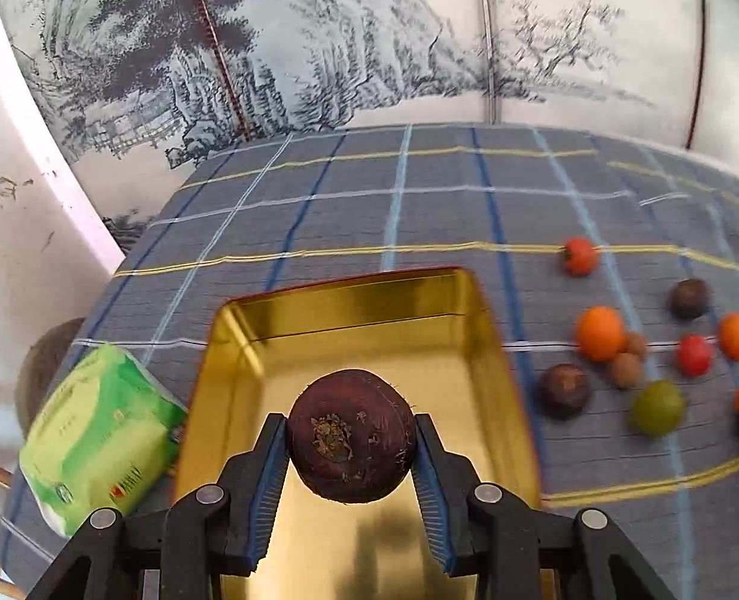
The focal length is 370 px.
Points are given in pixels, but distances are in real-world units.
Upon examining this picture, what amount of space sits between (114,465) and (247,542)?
0.587 ft

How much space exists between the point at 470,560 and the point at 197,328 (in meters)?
0.300

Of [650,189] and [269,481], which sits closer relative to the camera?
[269,481]

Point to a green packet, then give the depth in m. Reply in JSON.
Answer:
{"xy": [105, 448], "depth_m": 0.171}

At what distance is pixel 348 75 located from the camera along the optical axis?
598mm

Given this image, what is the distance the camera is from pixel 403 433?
0.326ft

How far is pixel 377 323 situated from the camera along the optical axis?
26.6cm

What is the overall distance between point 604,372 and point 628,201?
258 millimetres

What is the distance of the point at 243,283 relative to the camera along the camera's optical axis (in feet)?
1.093

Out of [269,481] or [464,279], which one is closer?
[269,481]

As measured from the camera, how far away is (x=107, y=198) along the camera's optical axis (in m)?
0.745

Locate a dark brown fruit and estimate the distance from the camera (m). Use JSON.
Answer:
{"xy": [350, 439], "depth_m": 0.095}

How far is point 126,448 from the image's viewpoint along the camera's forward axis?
17.8 cm

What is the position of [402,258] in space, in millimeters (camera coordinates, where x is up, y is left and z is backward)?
(37, -29, -325)

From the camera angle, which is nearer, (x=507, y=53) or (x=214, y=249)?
(x=214, y=249)

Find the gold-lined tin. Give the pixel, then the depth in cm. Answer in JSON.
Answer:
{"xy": [370, 521], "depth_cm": 17.7}

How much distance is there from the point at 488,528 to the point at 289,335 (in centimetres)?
22.2

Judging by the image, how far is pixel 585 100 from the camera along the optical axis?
0.569 metres

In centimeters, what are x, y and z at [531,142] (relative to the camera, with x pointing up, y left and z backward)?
(24.0, -24.4, -48.1)

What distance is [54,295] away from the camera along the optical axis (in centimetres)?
69.5
